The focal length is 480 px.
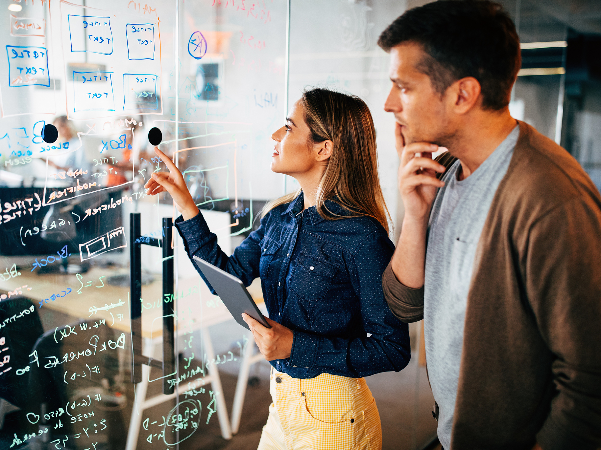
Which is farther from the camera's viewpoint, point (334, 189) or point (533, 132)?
point (334, 189)

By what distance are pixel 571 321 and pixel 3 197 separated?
1223 millimetres

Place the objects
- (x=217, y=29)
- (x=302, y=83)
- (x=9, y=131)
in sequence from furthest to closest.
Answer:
(x=302, y=83), (x=217, y=29), (x=9, y=131)

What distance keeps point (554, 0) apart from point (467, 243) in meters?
4.13

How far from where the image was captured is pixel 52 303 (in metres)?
1.24

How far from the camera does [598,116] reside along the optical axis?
17.0 feet

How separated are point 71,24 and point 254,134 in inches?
31.1

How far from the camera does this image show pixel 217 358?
6.00 ft

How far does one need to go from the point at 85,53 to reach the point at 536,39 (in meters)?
3.59

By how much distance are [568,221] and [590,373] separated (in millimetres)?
264

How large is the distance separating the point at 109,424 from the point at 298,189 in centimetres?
91

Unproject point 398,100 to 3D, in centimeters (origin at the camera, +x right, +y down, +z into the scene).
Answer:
(21, -26, 99)

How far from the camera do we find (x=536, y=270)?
0.81 m

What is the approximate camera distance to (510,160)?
0.90m

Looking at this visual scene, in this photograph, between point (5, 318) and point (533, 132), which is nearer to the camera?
point (533, 132)

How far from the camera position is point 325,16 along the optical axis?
7.23ft

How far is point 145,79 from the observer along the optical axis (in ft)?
4.63

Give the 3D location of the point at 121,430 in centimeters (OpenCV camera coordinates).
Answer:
(-54, 62, 144)

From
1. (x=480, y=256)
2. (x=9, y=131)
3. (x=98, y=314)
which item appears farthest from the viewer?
(x=98, y=314)

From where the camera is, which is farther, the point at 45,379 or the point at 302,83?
the point at 302,83

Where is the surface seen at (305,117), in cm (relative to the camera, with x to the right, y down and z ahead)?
(1, -31, 137)

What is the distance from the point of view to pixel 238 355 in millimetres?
1998

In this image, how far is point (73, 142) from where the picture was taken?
125 centimetres
